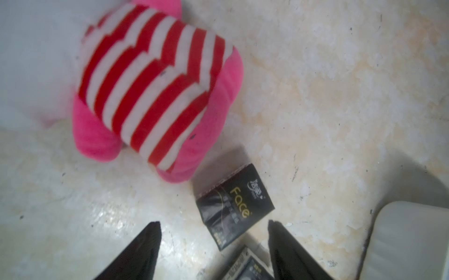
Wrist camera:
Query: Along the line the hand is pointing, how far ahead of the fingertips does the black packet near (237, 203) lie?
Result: 3.7 cm
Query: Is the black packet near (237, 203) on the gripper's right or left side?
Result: Right
